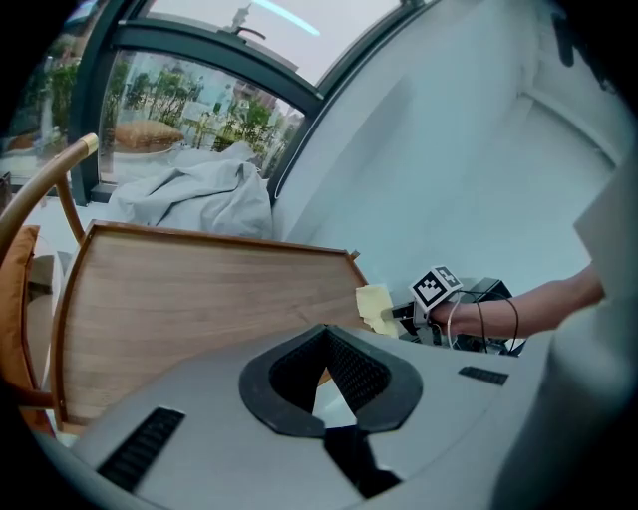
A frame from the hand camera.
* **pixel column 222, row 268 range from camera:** 232 millimetres
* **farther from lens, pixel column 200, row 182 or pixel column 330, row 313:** pixel column 200, row 182
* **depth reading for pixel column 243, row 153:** 655 millimetres
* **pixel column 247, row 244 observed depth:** 293 millimetres
